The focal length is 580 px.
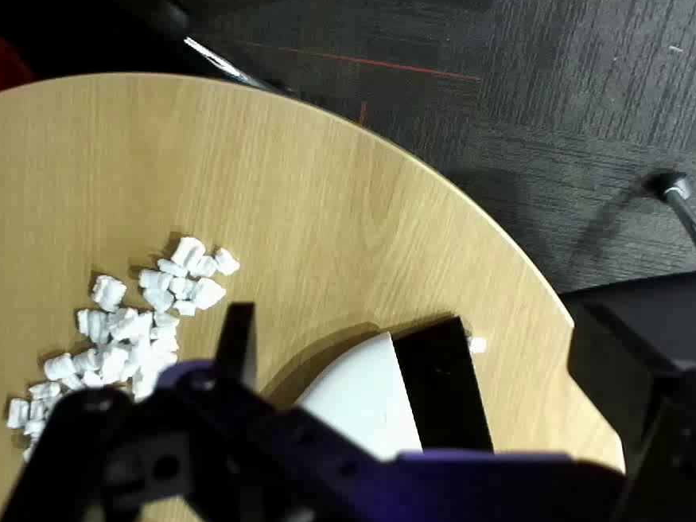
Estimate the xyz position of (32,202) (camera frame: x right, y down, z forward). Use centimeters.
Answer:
(-28.6, -5.3, 50.8)

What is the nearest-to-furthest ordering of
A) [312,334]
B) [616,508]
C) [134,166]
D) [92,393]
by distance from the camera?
[616,508]
[92,393]
[134,166]
[312,334]

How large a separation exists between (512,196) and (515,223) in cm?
6.2

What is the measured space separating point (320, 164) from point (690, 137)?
1045 millimetres

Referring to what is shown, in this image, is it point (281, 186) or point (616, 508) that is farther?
point (281, 186)

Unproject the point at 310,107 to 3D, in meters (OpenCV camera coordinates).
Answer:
(-0.031, -0.128, 0.482)

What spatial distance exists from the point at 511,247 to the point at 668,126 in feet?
3.02

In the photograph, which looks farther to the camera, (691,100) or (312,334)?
(691,100)

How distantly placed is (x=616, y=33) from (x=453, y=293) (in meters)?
0.91

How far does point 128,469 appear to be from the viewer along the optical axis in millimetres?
106

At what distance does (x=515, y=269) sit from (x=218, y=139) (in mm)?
279

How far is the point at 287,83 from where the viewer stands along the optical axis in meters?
1.23

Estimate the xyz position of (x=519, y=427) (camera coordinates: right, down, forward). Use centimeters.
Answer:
(16.1, 15.7, 56.6)

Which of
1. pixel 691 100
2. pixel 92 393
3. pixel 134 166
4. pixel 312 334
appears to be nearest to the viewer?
pixel 92 393

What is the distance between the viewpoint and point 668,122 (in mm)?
1233

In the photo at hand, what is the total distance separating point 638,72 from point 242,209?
1016 millimetres

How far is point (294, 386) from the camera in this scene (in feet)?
1.84

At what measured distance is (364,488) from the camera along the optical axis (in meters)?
0.08

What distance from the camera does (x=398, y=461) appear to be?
95 millimetres

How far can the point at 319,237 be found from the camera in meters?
0.52

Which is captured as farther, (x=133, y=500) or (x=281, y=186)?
(x=281, y=186)

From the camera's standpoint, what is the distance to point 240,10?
118.2cm

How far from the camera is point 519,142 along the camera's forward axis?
4.108 feet
